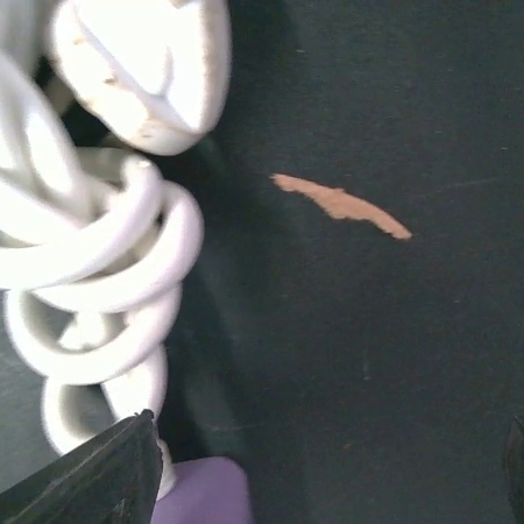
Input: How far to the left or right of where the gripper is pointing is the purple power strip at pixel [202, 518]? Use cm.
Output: 3.1 cm to the left, roughly.
